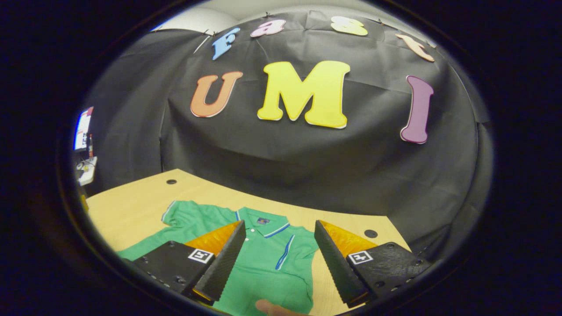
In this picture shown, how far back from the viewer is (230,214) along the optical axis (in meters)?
0.400

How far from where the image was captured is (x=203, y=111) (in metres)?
0.605

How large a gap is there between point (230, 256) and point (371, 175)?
1.719ft

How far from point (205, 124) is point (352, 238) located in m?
0.739

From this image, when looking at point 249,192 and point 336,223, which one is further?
point 249,192

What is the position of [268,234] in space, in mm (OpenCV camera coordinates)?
(-38, 225, 340)

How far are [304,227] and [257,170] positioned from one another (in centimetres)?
32.0

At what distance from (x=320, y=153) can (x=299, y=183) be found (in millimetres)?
159

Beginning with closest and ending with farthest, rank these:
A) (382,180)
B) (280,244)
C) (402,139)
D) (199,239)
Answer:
(199,239) < (280,244) < (402,139) < (382,180)

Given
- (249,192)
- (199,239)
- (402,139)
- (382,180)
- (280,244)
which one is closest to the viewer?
(199,239)

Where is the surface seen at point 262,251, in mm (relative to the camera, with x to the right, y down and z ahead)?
(-49, 246, 274)

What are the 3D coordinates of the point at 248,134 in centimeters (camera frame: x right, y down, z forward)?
(-14.1, -13.1, 56.1)

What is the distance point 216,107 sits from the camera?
0.586m

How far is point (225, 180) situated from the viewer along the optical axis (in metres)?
0.650

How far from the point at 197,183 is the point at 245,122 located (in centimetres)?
39.1

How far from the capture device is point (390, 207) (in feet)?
1.442

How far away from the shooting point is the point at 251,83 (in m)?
0.535

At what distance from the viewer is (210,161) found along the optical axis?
25.52 inches

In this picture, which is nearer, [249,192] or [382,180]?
[382,180]

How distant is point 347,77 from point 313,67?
0.465 ft

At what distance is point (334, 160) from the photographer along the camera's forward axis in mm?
481

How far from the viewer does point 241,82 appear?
0.549 m

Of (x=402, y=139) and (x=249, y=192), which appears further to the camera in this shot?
(x=249, y=192)
